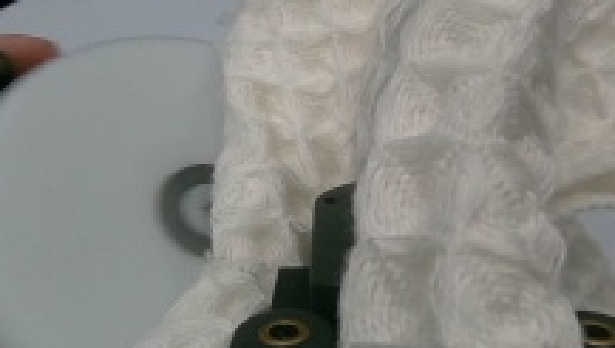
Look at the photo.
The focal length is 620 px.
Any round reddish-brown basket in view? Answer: No
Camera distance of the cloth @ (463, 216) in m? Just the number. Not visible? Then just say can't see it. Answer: 0.073
